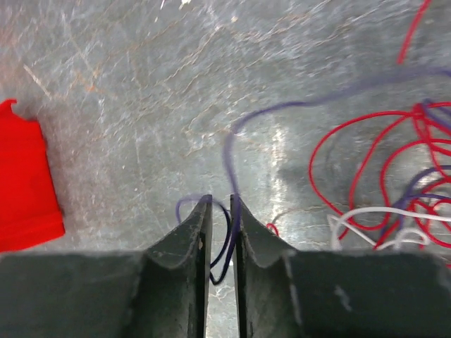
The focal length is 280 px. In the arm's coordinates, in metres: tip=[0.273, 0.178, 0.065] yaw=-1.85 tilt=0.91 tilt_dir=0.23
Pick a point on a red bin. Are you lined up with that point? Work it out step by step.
Red bin: pixel (30, 213)
Where the gripper would land if lowered straight down: (260, 187)
Gap right in the picture ≈ -0.269 m
Gap up in the picture ≈ -0.049 m
Picture right, in the arm's axes = (cos(yaw), sin(yaw)) = (cos(-1.85), sin(-1.85)) = (-0.276, -0.961)
Picture up, in the arm's axes = (-sin(yaw), cos(yaw)) = (0.961, -0.276)
Move = gap right × picture right + gap up × picture up = -0.269 × (-0.276, -0.961) + (-0.049) × (0.961, -0.276) = (0.027, 0.272) m
Target = tip + move = (0.273, 0.178) + (0.027, 0.272) = (0.300, 0.450) m
Distance to move = √(0.027² + 0.272²) = 0.273 m
Lined up (within 0.02 m)? 0.273 ≥ 0.02, so no
